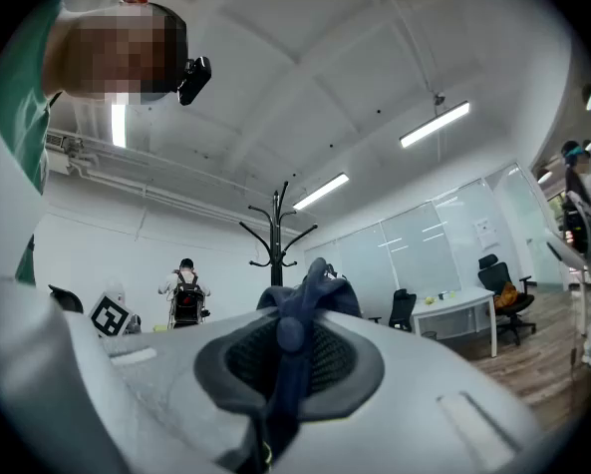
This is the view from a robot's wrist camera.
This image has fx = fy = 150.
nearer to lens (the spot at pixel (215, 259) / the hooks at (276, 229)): hooks at (276, 229)
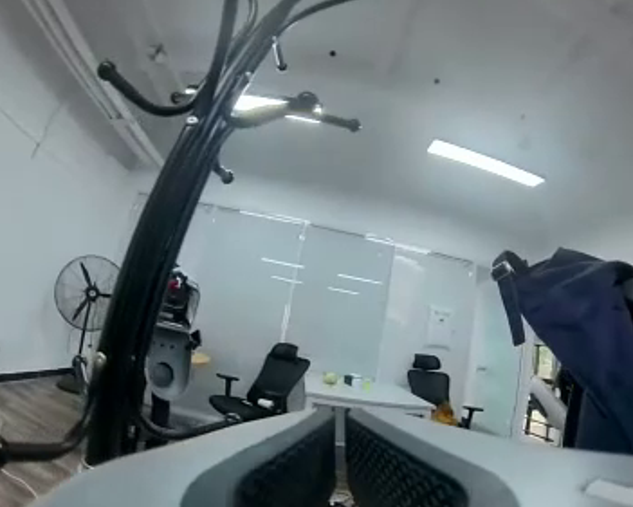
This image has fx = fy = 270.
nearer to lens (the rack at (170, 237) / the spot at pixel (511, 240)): rack at (170, 237)
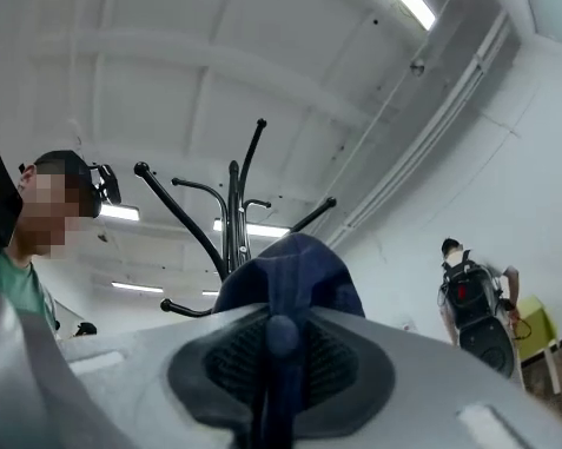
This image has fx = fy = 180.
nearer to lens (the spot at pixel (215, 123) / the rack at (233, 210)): rack at (233, 210)
